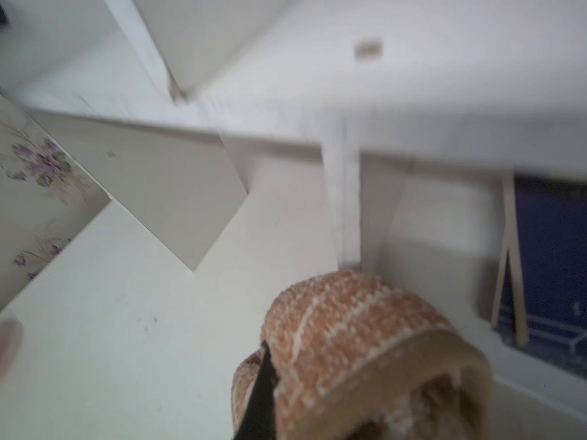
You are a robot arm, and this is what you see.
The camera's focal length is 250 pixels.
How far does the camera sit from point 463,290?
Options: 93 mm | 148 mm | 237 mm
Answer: 148 mm
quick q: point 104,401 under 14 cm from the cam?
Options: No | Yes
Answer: No
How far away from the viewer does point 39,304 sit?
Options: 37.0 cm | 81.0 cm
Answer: 37.0 cm
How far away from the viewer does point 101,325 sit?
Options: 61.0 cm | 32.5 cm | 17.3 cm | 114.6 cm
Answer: 32.5 cm
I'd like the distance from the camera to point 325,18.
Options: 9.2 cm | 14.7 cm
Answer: 9.2 cm
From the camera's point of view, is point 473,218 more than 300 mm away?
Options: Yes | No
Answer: No
